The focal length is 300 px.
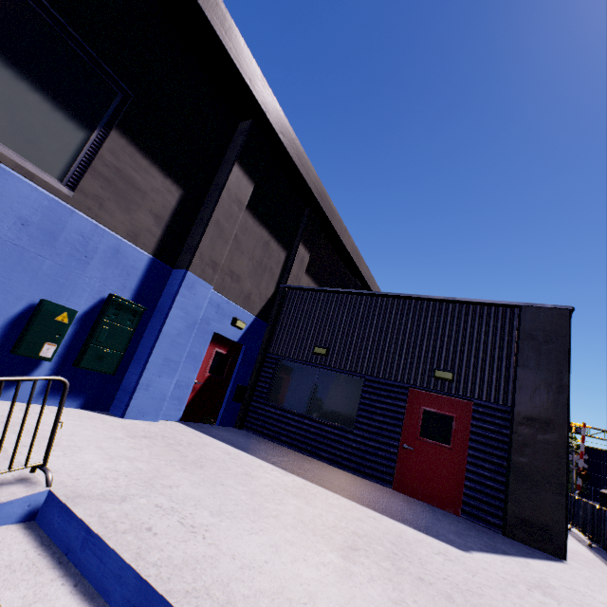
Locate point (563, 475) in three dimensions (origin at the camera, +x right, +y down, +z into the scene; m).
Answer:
(5.13, 3.39, 5.98)

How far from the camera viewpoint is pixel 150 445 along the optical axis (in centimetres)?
509

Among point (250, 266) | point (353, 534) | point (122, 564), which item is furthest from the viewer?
point (250, 266)

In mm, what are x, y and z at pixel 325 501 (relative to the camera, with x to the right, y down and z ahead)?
(361, 3204, 4918)

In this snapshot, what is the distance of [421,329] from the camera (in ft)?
27.9

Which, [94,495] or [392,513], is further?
[392,513]

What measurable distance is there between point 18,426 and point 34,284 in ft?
8.12

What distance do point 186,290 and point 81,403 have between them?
123 inches

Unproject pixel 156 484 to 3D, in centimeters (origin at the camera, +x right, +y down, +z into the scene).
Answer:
(-175, 215, 362)

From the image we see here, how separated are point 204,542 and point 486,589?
3.25 m

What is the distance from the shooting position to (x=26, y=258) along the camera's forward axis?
5191 mm

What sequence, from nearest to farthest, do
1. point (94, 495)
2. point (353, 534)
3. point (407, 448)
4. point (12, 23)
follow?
point (94, 495), point (353, 534), point (12, 23), point (407, 448)

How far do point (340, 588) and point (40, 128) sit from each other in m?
7.84

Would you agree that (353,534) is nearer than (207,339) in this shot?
Yes

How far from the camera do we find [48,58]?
530 centimetres

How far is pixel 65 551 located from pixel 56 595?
465mm

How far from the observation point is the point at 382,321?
29.9ft

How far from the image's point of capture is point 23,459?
322 centimetres

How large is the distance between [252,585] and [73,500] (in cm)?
178

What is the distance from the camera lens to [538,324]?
7.15m

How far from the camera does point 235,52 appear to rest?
7422 mm

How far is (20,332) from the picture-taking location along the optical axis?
522 centimetres

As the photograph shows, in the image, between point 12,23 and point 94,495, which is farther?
point 12,23
